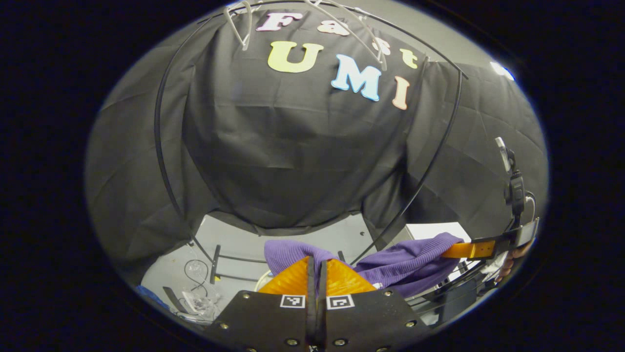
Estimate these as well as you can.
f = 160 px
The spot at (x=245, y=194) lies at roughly 104.6 cm from the camera.
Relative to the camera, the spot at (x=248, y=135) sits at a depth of 83.0 cm.
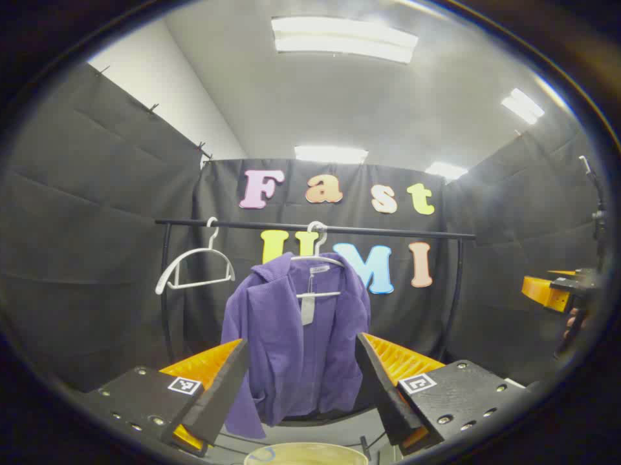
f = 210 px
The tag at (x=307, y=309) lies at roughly 50.1 cm from the camera.
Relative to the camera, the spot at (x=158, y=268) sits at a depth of 93.1 cm.
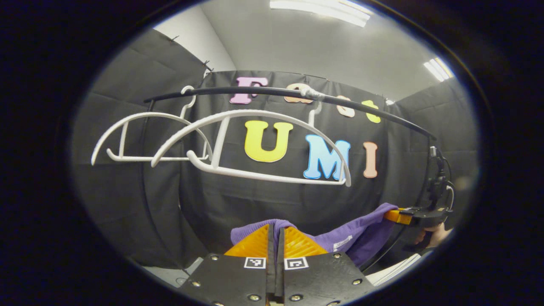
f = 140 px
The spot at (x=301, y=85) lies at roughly 101.6 cm from the camera.
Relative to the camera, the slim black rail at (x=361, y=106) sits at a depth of 23.5 cm.
